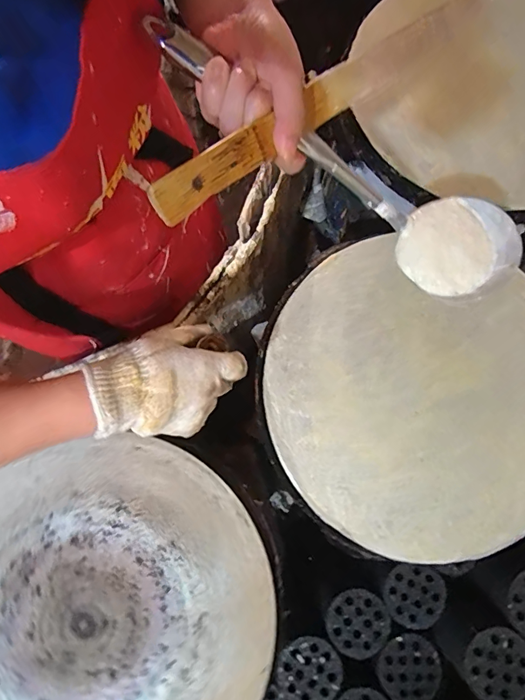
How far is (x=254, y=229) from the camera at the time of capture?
660 millimetres

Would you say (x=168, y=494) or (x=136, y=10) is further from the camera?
(x=168, y=494)

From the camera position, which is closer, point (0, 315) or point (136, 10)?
point (136, 10)

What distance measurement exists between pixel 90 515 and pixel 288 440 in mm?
230

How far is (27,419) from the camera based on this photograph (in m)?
0.335

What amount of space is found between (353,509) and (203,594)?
0.606 ft

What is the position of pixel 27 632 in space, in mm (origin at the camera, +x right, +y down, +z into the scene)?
(-242, 292, 450)

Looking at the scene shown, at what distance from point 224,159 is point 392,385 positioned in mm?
336

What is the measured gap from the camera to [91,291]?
1.539ft

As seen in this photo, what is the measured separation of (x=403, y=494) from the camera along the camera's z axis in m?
0.485

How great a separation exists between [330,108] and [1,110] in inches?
8.52

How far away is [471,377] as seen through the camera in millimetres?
502

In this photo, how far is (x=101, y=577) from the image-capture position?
45.8cm

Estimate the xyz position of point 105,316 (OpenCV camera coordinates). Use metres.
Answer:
(-0.201, -0.044, 0.545)

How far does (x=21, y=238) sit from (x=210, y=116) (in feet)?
0.503

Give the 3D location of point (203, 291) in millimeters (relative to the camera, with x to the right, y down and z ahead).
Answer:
(-83, -83, 604)

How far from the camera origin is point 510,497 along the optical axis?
0.481m

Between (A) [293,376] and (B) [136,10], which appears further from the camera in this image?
(A) [293,376]

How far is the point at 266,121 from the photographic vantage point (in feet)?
0.927

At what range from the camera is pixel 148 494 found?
0.477 m

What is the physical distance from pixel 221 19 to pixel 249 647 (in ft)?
1.847
